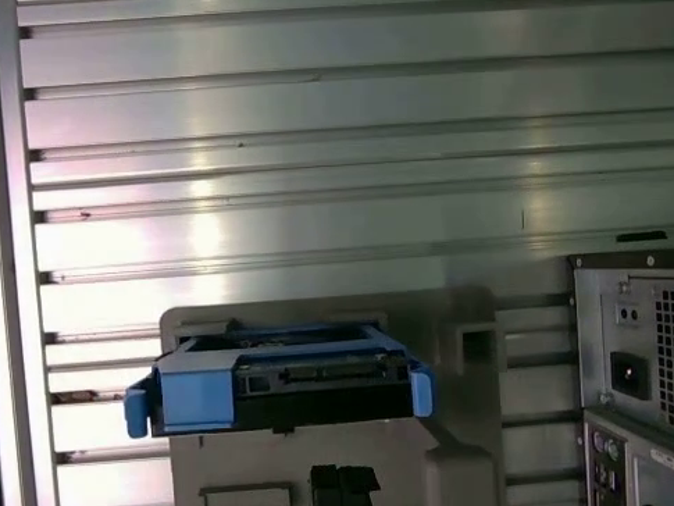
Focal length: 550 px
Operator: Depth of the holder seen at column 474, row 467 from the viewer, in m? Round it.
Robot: That's 0.22 m.
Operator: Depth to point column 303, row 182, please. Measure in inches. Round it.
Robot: Point column 303, row 182 sits about 14 in away.
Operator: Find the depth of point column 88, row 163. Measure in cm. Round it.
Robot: Close to 35 cm.
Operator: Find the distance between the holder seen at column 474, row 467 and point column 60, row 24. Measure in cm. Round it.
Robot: Approximately 36 cm.
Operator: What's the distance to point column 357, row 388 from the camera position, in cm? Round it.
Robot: Estimated at 21 cm.
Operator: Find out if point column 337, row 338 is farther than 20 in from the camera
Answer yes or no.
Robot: No.
